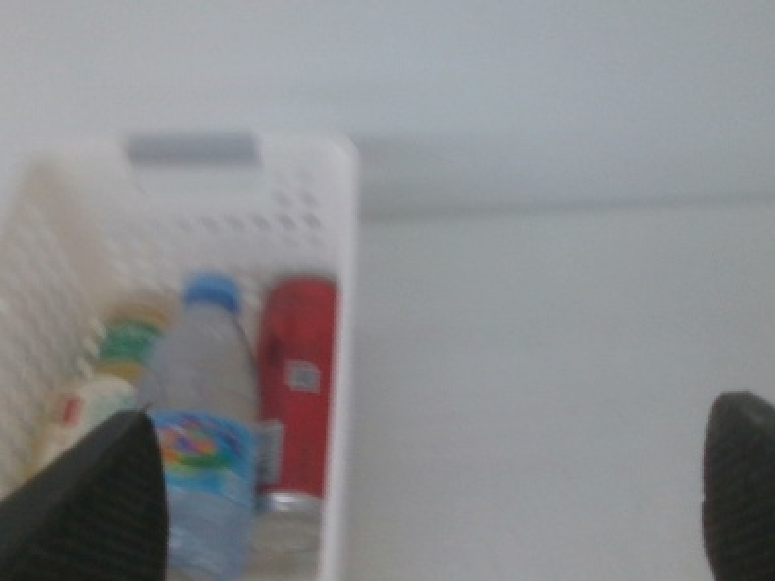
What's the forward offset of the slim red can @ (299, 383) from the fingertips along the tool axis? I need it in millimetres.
317
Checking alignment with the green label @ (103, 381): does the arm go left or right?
left
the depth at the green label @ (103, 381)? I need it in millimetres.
509
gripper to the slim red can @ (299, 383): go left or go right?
left
